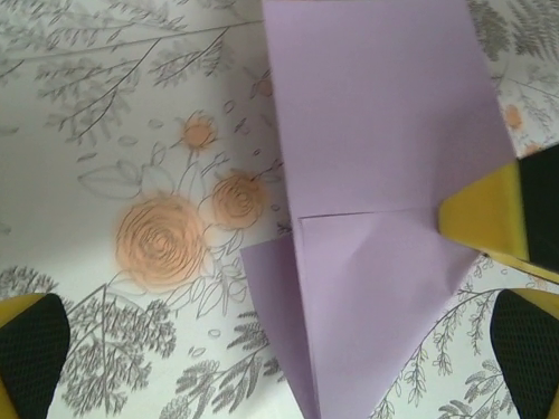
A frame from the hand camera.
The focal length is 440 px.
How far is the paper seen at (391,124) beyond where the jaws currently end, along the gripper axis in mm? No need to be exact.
110 mm.
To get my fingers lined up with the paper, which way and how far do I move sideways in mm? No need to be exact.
Right: 52 mm.
